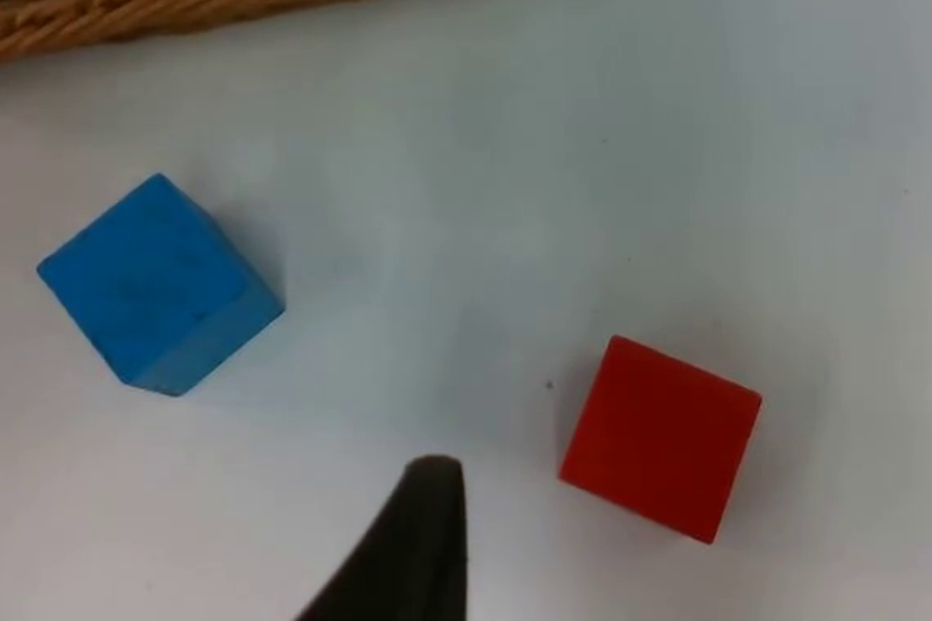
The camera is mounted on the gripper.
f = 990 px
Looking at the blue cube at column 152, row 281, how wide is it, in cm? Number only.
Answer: 5.0
